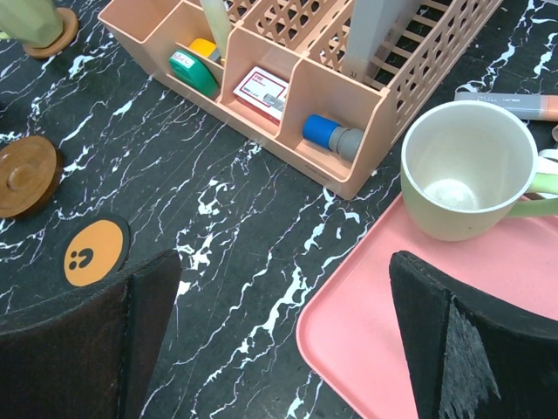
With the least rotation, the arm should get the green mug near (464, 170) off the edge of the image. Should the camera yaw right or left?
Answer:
left
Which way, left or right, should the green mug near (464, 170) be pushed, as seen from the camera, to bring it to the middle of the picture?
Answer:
left
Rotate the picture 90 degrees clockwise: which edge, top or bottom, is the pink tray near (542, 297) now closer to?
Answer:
bottom
